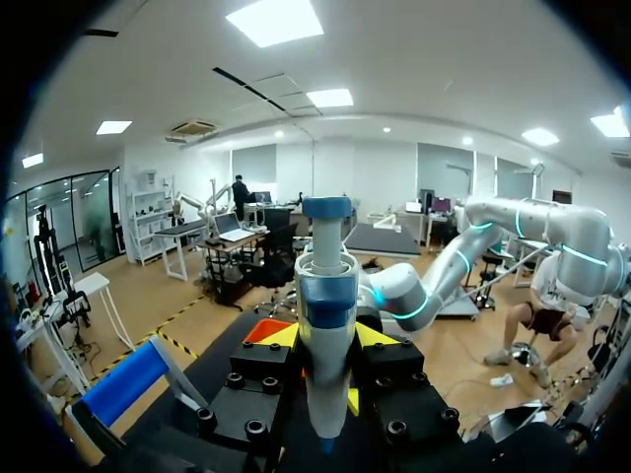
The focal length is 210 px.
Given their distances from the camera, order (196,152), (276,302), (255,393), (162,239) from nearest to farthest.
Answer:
(255,393)
(276,302)
(162,239)
(196,152)

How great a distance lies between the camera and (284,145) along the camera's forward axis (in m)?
5.023

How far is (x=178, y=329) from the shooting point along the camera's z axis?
1616 mm

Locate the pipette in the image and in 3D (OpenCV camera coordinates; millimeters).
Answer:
(325, 326), at (0, 39, 98)

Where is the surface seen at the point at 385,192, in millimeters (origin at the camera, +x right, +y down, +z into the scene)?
(1453, -1304, 4798)

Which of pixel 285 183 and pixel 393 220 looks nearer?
pixel 393 220

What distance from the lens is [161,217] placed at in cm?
357.9

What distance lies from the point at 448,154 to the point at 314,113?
342.2 cm

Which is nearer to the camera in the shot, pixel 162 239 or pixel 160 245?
pixel 162 239

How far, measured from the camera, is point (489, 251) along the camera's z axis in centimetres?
185.1

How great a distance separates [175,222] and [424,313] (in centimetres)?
519.2

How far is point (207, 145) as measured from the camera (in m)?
4.106

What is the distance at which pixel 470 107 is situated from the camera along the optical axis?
6.472 ft

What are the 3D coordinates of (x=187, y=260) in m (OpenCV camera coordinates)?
(-2.654, 0.269, 3.406)

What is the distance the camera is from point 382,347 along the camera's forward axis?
0.097 meters

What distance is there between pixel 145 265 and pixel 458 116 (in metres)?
6.304

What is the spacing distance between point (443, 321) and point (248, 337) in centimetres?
203.9

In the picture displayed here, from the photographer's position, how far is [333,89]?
219.8cm
